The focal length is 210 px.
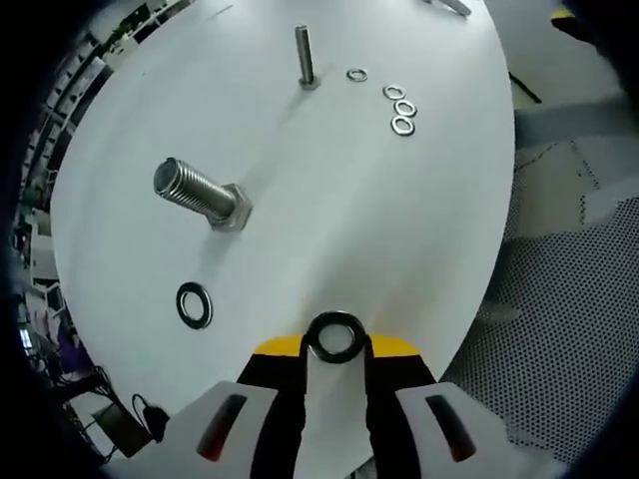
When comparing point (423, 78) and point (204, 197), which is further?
point (423, 78)

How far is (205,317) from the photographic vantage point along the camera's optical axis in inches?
4.91

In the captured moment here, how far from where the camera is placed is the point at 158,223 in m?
0.135

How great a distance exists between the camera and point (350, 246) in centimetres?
12.9

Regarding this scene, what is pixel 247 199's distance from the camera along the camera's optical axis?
5.13 inches

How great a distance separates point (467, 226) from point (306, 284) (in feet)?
0.390

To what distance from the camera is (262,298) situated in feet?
0.417

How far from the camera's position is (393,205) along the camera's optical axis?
0.131 m

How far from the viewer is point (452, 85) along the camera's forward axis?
14.2 cm

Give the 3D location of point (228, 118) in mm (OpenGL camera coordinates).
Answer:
(-90, 107, -142)

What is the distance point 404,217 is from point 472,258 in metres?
0.060

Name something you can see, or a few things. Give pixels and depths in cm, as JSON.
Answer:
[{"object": "thick threaded stud", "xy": [200, 193], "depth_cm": 9.0}, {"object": "loose large washer", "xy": [194, 304], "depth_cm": 12.7}, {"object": "dark washer", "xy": [336, 336], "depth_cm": 12.4}]

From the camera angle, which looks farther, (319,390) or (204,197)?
(319,390)

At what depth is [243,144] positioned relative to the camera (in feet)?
0.454

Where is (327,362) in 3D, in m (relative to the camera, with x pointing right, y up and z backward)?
(-0.003, -0.077, -0.120)

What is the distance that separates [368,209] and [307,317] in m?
0.079

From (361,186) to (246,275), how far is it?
0.095m
